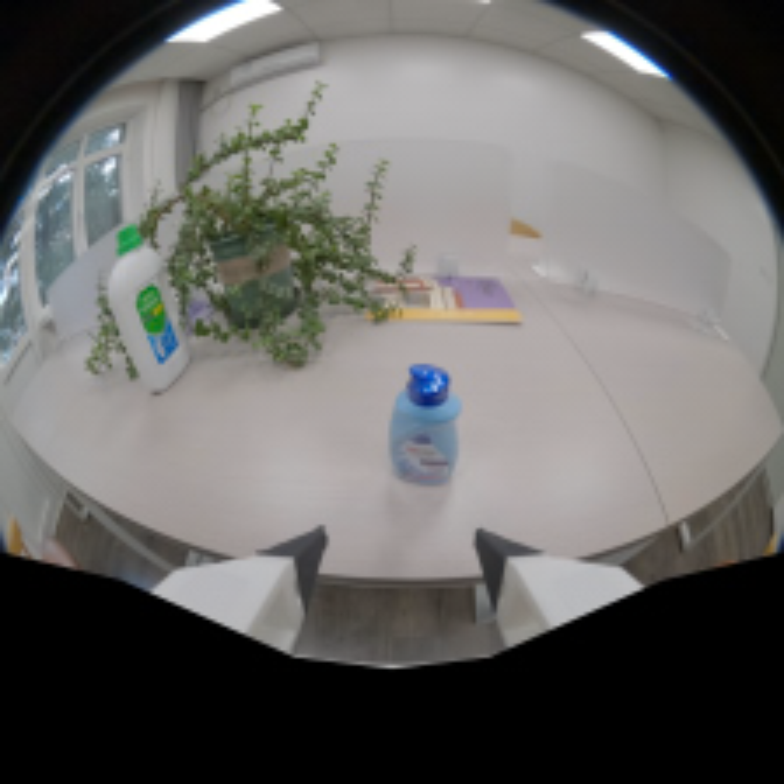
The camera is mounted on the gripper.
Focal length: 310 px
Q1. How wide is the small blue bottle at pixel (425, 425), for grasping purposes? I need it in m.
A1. Something like 0.045 m.

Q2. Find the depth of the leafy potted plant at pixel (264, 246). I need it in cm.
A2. The leafy potted plant at pixel (264, 246) sits about 37.2 cm away.

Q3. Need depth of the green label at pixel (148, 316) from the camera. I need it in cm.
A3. Depth: 31.0 cm.

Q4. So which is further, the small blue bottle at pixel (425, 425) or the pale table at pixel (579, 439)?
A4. The pale table.

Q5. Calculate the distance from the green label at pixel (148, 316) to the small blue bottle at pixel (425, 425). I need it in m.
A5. About 0.395 m, straight-line.

